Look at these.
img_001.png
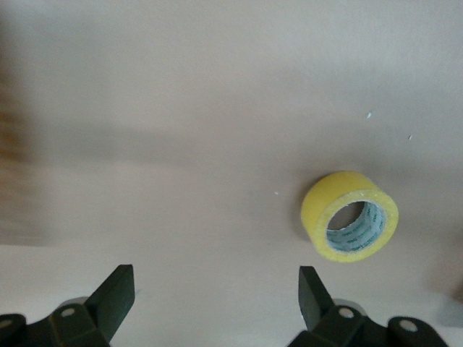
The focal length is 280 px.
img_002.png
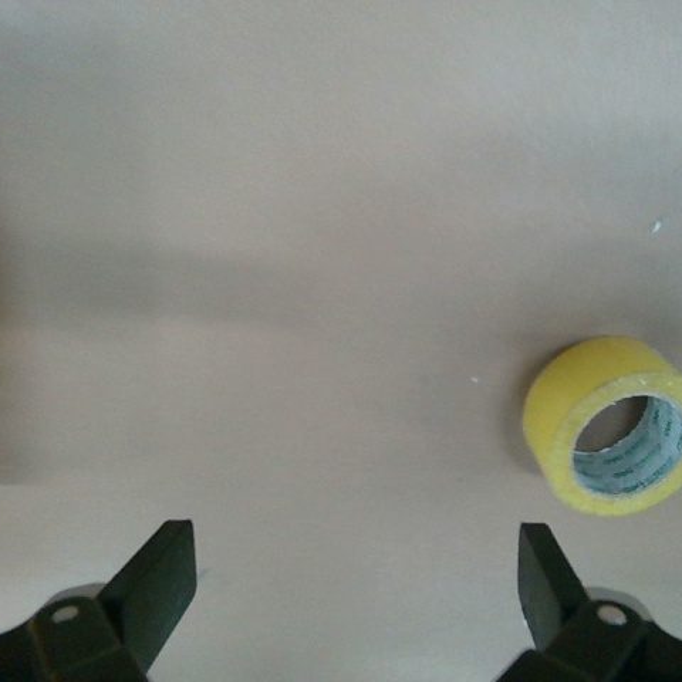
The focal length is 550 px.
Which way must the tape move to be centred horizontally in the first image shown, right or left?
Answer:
Left
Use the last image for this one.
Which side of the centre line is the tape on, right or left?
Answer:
Right
